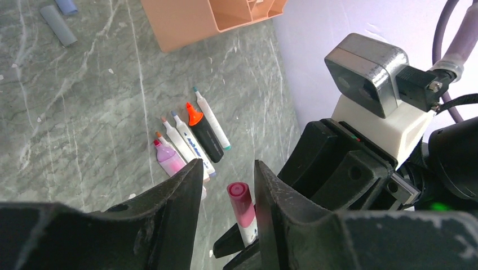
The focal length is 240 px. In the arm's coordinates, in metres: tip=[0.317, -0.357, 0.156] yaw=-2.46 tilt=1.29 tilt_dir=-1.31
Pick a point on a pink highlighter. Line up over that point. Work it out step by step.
Pink highlighter: at (238, 188)
Spot straight below the gripper: (105, 169)
Gap right in the image ≈ -0.006 m, after correcting for the viewing angle (in raw pixels, the point is right of the landing spot)
Gap up in the image ≈ -0.013 m
Image right, in the arm's axes = (cos(yaw), sin(yaw)) = (cos(-2.46), sin(-2.46)) = (-0.777, -0.630)
Image up, in the arm's axes = (-sin(yaw), cos(yaw)) = (0.630, -0.777)
Move = gap right · image right + gap up · image up = -0.006 · (-0.777, -0.630) + (-0.013) · (0.630, -0.777) = (-0.004, 0.014) m
New position = tip + move = (0.317, -0.357) + (-0.004, 0.014) = (0.313, -0.343) m
Distance to move = √((-0.004)² + 0.014²) = 0.015 m
Already lined up (within 0.02 m)? 0.015 < 0.02, so yes
